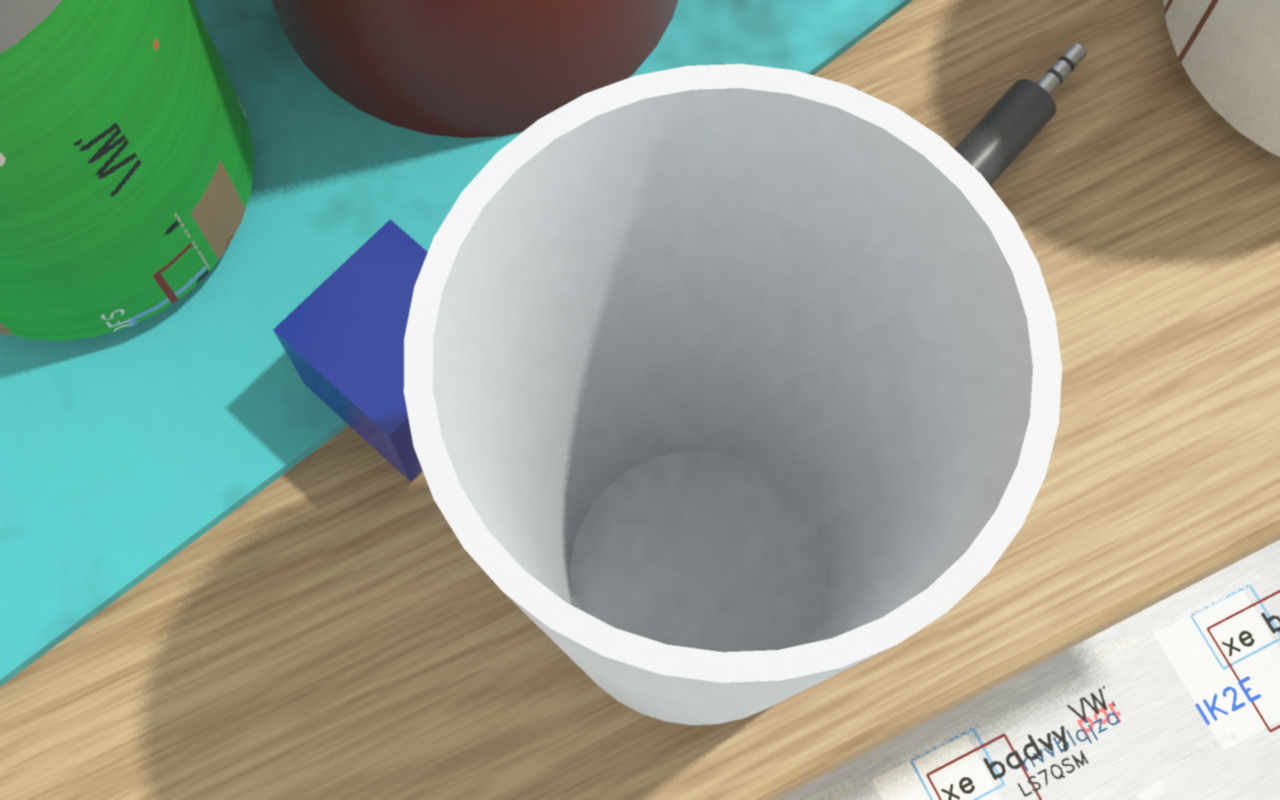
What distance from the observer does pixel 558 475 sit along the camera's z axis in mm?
252

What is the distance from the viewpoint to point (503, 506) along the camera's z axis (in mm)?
210

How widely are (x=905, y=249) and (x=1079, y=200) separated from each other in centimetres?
11.5

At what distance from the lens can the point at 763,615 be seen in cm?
27.2

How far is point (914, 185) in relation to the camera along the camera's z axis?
0.19 m

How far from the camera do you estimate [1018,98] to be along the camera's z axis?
29.7 centimetres

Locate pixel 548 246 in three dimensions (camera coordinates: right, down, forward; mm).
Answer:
(-11, -19, 200)

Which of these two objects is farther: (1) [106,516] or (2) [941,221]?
(1) [106,516]

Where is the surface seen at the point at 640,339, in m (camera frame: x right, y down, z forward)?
(0.000, -0.009, 0.238)

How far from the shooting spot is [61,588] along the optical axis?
0.900 ft

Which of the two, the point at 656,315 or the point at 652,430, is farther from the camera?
the point at 652,430

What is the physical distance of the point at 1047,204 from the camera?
11.83 inches

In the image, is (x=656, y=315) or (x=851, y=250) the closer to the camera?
(x=851, y=250)

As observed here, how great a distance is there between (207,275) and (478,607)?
7.7 cm

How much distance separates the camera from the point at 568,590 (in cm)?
26.9

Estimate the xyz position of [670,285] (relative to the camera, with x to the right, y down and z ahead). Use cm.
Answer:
(0.4, -1.6, 22.6)

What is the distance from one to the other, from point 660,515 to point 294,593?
0.06 metres

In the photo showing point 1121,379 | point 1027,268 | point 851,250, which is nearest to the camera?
point 1027,268

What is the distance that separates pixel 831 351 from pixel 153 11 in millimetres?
107

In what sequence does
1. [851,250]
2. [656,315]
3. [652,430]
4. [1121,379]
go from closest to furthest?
[851,250], [656,315], [652,430], [1121,379]

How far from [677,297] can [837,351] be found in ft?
0.08

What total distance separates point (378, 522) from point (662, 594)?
0.165 ft

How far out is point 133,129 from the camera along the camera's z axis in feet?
0.79
